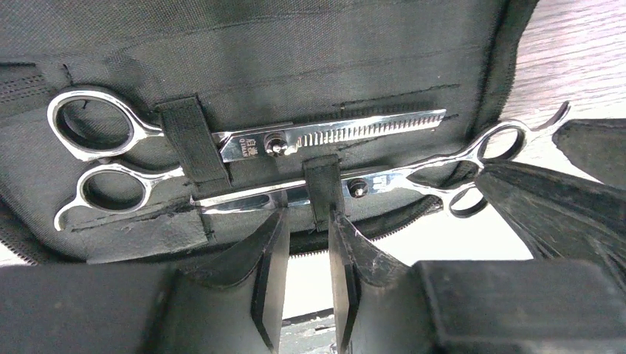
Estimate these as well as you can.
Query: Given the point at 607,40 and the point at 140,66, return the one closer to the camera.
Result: The point at 140,66
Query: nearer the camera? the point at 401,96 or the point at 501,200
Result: The point at 501,200
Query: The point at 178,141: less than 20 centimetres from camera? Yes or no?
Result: Yes
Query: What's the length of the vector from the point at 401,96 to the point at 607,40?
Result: 9.6 centimetres
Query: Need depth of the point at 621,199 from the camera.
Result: 7.9 centimetres
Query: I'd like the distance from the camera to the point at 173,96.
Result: 11.2 centimetres
